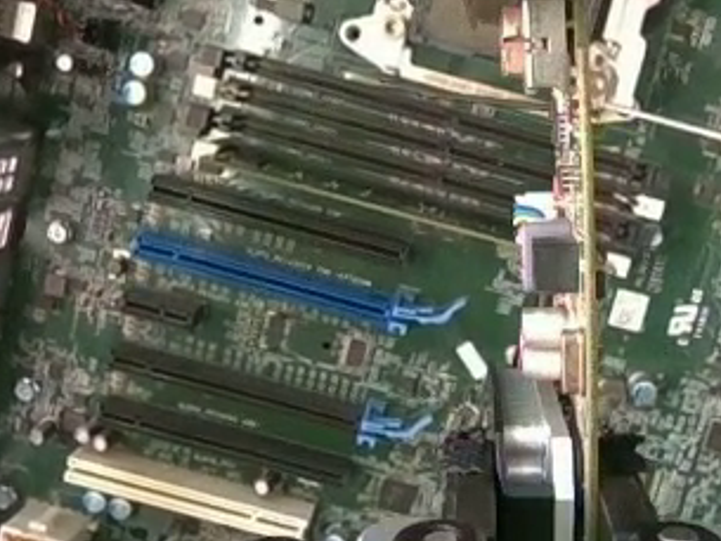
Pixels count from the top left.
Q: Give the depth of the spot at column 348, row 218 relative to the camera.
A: It's about 32.0 centimeters away.
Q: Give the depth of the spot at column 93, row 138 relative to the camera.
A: It's about 33.0 centimeters away.
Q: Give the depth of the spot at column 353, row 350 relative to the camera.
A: It's about 33.0 centimeters away.
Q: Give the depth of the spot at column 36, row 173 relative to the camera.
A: It's about 33.7 centimeters away.
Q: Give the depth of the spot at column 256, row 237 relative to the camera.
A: It's about 32.7 centimeters away.
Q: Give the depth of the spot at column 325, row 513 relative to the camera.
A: It's about 34.4 centimeters away.
